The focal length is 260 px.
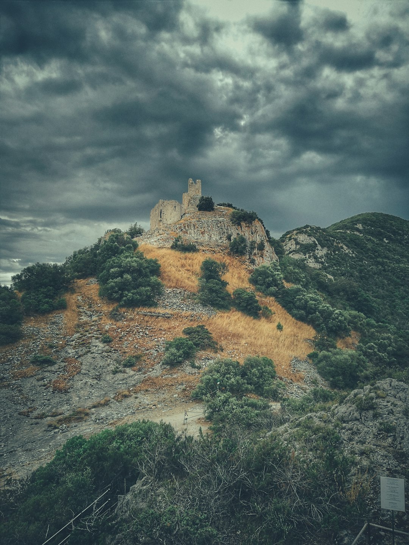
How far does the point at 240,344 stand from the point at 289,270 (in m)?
18.7

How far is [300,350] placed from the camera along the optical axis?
23.4 m

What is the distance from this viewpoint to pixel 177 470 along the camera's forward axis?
7930 mm

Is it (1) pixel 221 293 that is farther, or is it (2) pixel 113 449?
(1) pixel 221 293

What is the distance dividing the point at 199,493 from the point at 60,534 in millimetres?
3402

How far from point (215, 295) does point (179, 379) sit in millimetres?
11447

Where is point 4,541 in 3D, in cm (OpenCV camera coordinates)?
(-440, 592, 562)

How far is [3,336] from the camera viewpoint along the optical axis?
16547mm

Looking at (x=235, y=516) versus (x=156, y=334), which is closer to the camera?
(x=235, y=516)

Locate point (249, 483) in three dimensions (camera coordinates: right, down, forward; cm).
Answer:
(120, 559, 675)

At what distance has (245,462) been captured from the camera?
23.6 ft

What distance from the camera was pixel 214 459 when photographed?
7379 millimetres

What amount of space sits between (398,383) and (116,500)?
33.1 ft

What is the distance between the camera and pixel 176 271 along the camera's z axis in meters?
28.8

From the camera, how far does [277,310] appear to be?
28.5 meters

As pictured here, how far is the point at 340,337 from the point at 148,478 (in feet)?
81.4

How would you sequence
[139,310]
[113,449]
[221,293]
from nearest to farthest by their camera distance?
1. [113,449]
2. [139,310]
3. [221,293]

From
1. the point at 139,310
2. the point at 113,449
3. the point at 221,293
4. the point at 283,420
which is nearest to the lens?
the point at 113,449

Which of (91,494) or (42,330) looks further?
(42,330)

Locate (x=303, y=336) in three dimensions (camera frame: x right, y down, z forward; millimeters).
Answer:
(9938, 6428, 25734)

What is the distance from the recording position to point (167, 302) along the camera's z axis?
977 inches

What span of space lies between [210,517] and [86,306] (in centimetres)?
1986

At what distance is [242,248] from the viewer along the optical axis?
3497cm
